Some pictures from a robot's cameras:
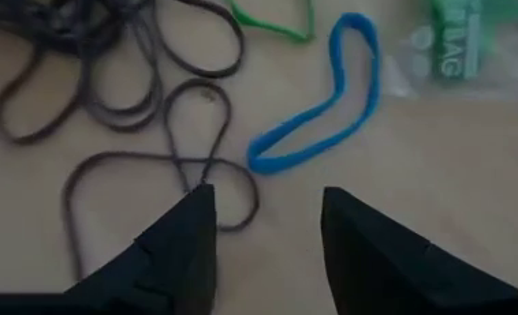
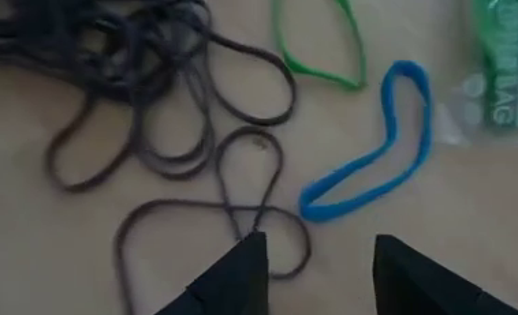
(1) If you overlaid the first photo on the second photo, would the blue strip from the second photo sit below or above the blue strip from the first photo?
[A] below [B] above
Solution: A
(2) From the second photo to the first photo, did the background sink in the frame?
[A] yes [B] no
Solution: B
